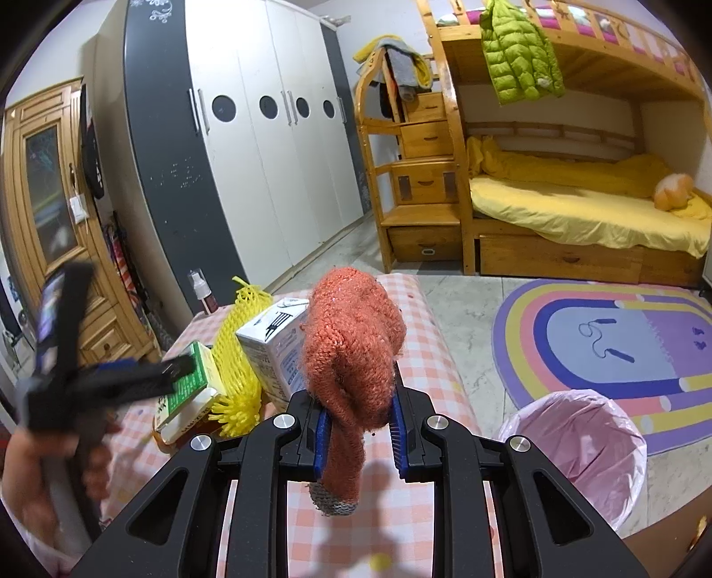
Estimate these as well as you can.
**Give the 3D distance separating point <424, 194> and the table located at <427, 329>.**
135 cm

